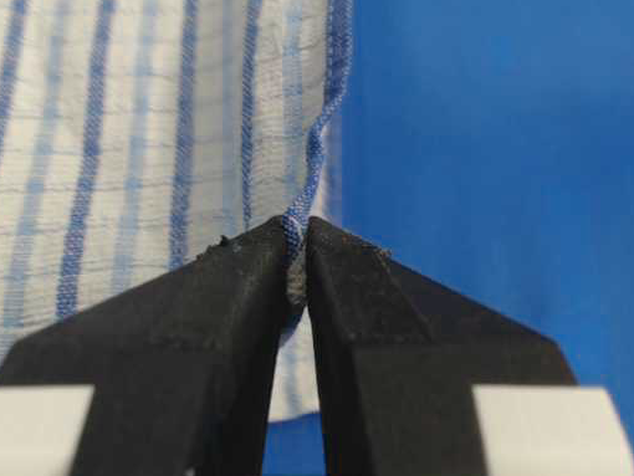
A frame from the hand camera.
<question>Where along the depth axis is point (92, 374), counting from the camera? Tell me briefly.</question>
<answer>Depth: 0.079 metres.</answer>
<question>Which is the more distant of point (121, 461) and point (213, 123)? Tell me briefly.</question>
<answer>It would be point (213, 123).</answer>
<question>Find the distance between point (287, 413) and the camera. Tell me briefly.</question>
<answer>0.234 metres.</answer>
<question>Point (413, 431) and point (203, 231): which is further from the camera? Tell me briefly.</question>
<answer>Point (203, 231) is farther.</answer>
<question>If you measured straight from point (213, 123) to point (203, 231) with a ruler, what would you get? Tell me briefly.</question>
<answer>Best guess: 0.037 metres.</answer>
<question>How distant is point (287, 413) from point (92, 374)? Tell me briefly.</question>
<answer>Around 0.161 metres.</answer>
